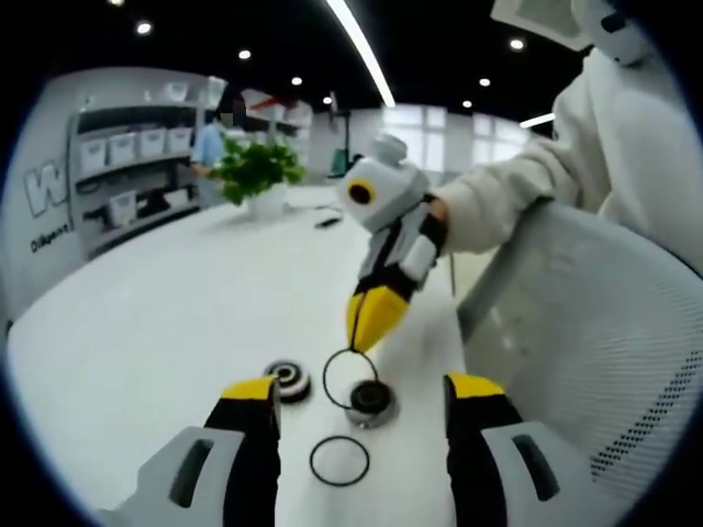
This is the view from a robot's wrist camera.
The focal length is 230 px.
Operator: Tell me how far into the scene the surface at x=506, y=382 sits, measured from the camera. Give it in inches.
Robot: 8 inches
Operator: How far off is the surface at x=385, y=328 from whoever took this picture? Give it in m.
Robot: 0.16 metres
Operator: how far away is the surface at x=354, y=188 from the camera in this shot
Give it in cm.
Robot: 21 centimetres
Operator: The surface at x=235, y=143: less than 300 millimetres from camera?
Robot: no
